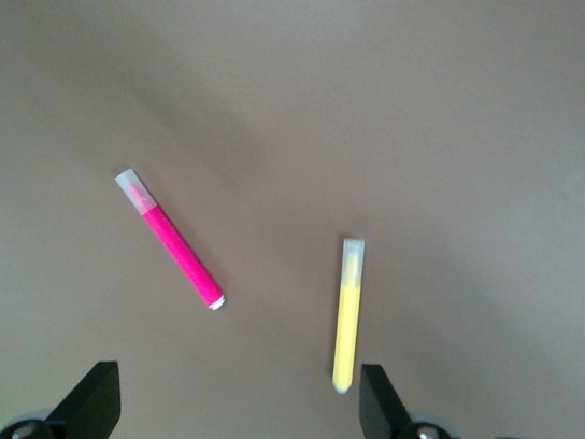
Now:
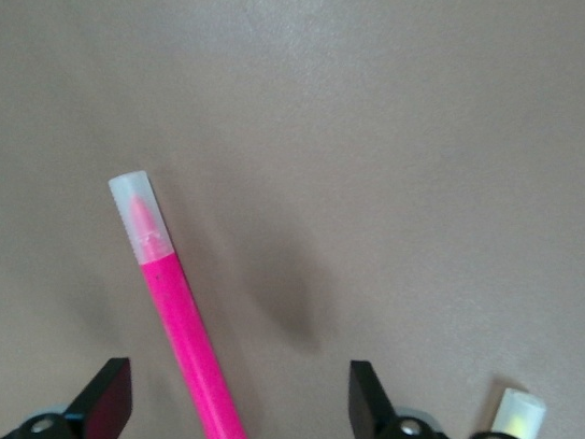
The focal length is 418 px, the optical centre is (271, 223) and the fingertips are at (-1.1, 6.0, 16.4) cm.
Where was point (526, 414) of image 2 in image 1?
[354, 254]
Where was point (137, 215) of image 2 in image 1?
[133, 191]
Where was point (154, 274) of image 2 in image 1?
[148, 218]
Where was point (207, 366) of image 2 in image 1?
[187, 256]
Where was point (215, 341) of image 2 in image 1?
[189, 241]
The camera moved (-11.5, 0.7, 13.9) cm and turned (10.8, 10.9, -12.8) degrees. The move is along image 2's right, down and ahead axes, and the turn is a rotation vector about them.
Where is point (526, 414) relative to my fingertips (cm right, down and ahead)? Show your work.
Match in image 1: (354, 254)
Lens distortion: small
Corrected for the turn = (354, 254) rotated by (-10.8, -10.9, 12.8) degrees = (257, 343)
Disparity in x = 257 - 526 = -269 px
Pixels from centre = 257 - 271 = -14 px
Depth = (focal length · move right - pixels from centre · move ahead) / disparity = (418 · (-11.5) - (-14) · 13.9) / (-269) = (-4807 - (-194.6)) / (-269) = -4612.4 / (-269) = 17.1 cm
Right of the camera ≈ 10.5 cm
Down from the camera ≈ 8.0 cm
Offset = (right, down, depth) - fingertips = (10.5, 8.0, 17.1) - (-1.1, 6.0, 16.4) = (11.6, 2.0, 0.7) cm
Between the fingers? no
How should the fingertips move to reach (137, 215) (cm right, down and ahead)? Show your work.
Match in image 1: (133, 191)
Lens distortion: small
Corrected for the turn = (133, 191) rotated by (-10.8, -10.9, 12.8) degrees = (42, 229)
Disparity in x = 42 - 137 = -95 px
Pixels from centre = 42 - 271 = -229 px
Depth = (focal length · move right - pixels from centre · move ahead) / disparity = (418 · (-11.5) - (-229) · 13.9) / (-95) = (-4807 - (-3183.1)) / (-95) = -1623.9 / (-95) = 17.1 cm
Right of the camera = (x - centre x) · depth / focal length = (137 - 271) · 17.1 / 418 = -5.5 cm
Down from the camera = (y - centre y) · depth / focal length = (215 - 223) · 17.1 / 418 = -0.3 cm
Offset = (right, down, depth) - fingertips = (-5.5, -0.3, 17.1) - (-1.1, 6.0, 16.4) = (-4.4, -6.3, 0.7) cm
Between the fingers? no
